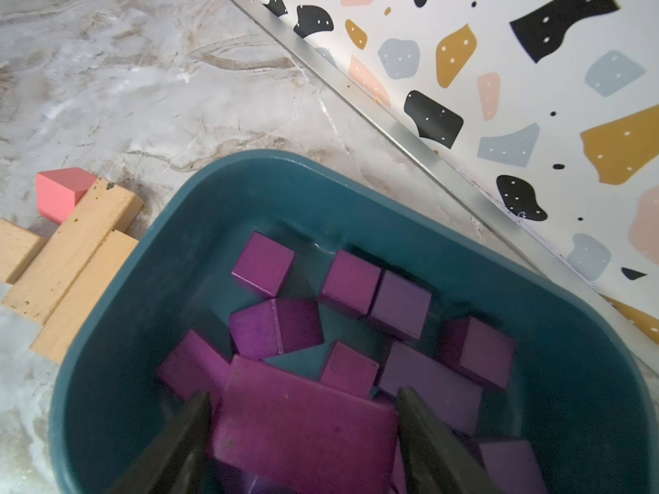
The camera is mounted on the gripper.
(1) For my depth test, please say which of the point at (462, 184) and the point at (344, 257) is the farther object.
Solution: the point at (462, 184)
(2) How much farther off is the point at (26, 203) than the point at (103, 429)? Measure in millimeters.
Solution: 66 mm
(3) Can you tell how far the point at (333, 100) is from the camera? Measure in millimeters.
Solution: 250 mm
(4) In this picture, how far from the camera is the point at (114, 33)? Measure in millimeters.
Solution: 229 mm
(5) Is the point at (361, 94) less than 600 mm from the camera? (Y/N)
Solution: Y
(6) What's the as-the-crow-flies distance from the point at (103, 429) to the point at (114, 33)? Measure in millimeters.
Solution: 294 mm
